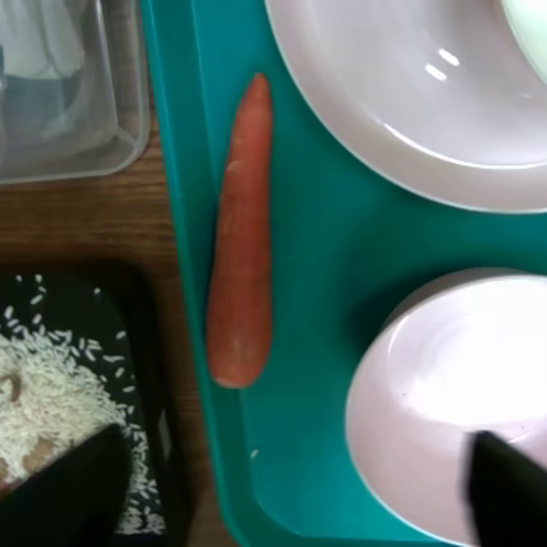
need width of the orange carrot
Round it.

roughly 0.02 m

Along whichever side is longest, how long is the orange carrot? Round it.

roughly 0.12 m

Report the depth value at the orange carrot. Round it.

roughly 0.21 m

